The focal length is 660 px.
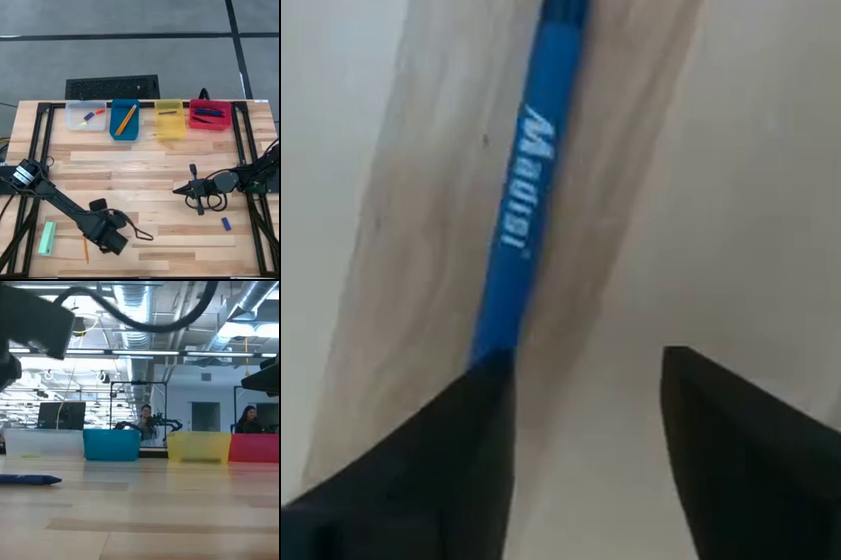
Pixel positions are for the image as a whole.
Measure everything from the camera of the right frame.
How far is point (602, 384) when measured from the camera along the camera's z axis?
0.12 metres

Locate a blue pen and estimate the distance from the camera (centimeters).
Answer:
[528, 196], 11.0 centimeters

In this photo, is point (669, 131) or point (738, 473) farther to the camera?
point (669, 131)

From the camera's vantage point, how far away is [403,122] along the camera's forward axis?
0.378 ft

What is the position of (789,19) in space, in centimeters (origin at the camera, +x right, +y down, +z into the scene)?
(3.6, -4.1, 10.4)

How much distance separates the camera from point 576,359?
0.401 feet

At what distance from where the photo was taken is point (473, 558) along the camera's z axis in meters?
0.07

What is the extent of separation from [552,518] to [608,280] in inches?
1.96

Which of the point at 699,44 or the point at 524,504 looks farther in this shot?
the point at 524,504

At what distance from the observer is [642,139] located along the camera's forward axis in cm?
11.1

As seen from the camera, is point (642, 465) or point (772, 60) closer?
point (772, 60)

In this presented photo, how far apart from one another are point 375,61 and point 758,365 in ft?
0.28

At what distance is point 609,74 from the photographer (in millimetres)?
109

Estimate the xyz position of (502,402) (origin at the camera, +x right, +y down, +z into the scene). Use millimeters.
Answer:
(-8, 16, 86)

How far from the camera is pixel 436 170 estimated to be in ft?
0.38

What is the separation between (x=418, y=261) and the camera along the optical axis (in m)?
0.12

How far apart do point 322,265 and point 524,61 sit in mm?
54

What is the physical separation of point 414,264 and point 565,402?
38mm
